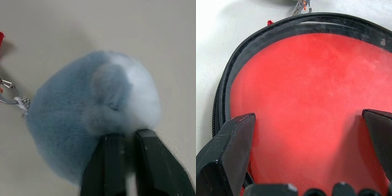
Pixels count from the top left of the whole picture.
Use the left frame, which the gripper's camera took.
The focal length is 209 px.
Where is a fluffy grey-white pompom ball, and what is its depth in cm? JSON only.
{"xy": [93, 113], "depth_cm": 8.8}
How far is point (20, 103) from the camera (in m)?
0.14
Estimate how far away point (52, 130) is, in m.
0.10
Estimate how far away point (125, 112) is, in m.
0.09
